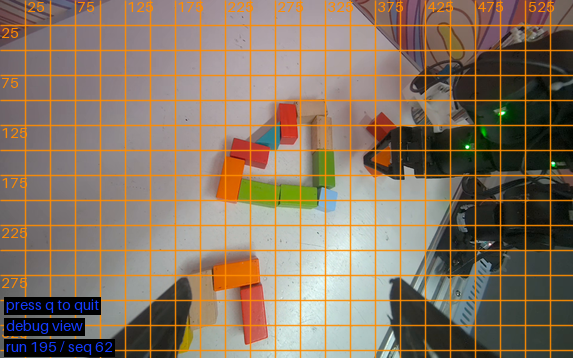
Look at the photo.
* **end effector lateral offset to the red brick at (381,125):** 18 centimeters right.
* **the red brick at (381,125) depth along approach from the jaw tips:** 32 centimeters.
